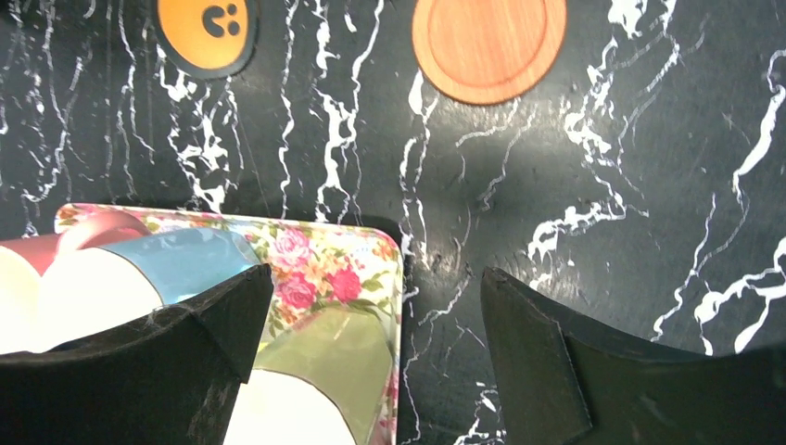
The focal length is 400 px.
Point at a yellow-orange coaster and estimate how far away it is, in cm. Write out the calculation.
Pixel: (487, 42)
Endpoints: (414, 52), (558, 52)
Span in pixels = 558 - 414 = 144 px
Actual span ≈ 8.5 cm
Distance from the camera = focal length · actual span / span in pixels = 400 · 8.5 / 144 = 23.6 cm
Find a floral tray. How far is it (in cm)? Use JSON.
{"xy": [336, 264], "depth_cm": 29.5}
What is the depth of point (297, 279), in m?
0.305
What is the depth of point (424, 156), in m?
0.268
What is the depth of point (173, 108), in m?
0.304
